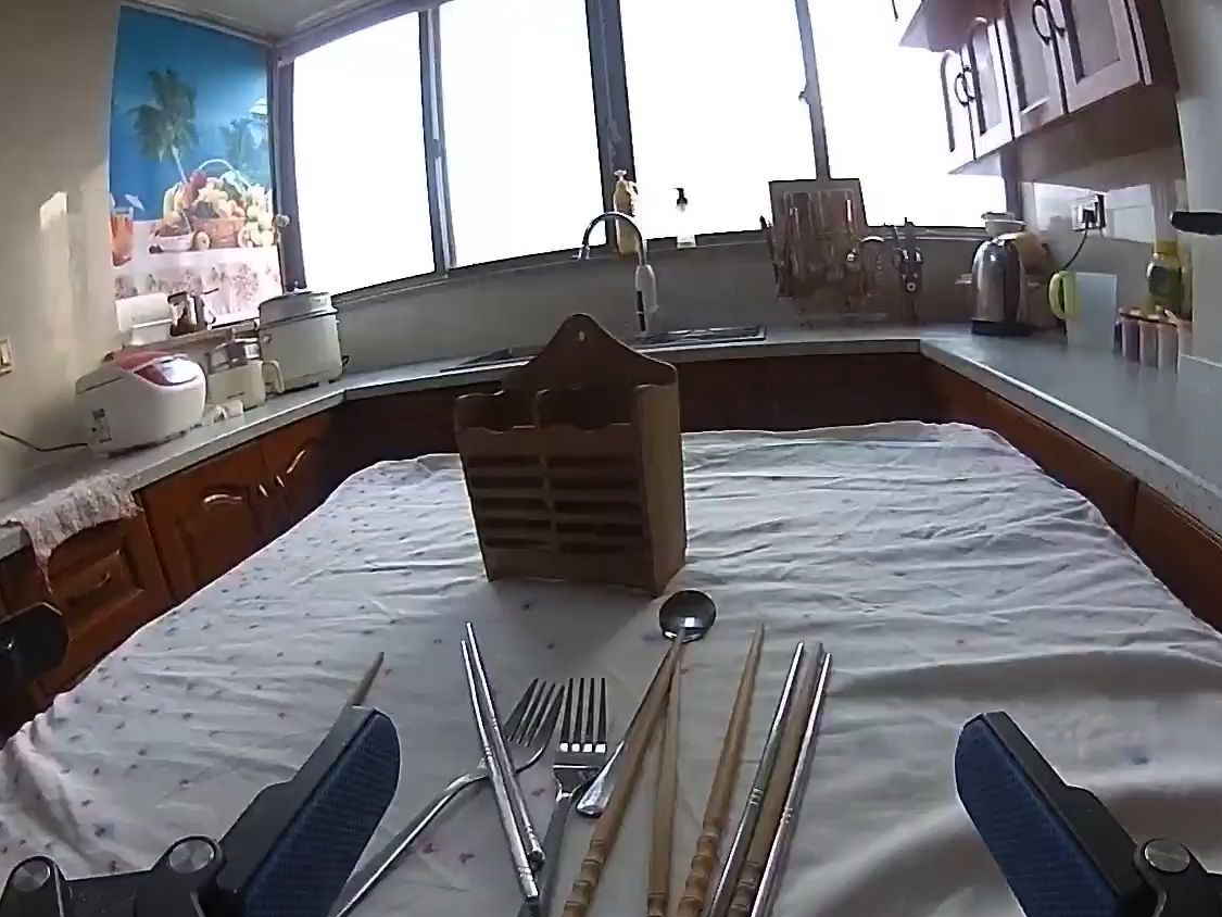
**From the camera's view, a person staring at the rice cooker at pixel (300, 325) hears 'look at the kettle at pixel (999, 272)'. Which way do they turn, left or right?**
right

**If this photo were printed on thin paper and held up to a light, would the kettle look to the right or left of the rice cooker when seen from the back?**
left

